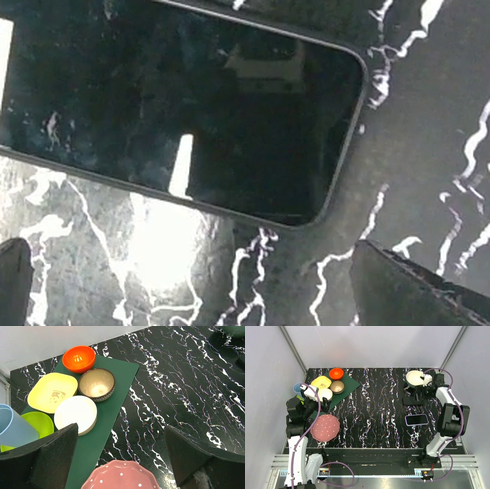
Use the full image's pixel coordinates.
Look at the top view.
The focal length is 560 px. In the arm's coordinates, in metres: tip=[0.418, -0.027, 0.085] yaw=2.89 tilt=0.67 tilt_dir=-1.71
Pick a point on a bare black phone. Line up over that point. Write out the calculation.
Bare black phone: at (163, 109)
Spot straight below the gripper: (207, 192)
Error right in the picture ≈ -0.016 m
Error up in the picture ≈ 0.032 m
Picture right, in the arm's axes = (cos(yaw), sin(yaw)) = (cos(2.89), sin(2.89)) = (-0.969, 0.249)
Picture up, in the arm's axes = (-sin(yaw), cos(yaw)) = (-0.249, -0.969)
Move = error right × picture right + error up × picture up = -0.016 × (-0.969, 0.249) + 0.032 × (-0.249, -0.969) = (0.008, -0.035) m
Target = tip + move = (0.418, -0.027) + (0.008, -0.035) = (0.426, -0.062) m
Length of the move = √(0.008² + (-0.035)²) = 0.036 m
Lined up to begin with (within 0.02 m)? 0.036 ≥ 0.02, so no
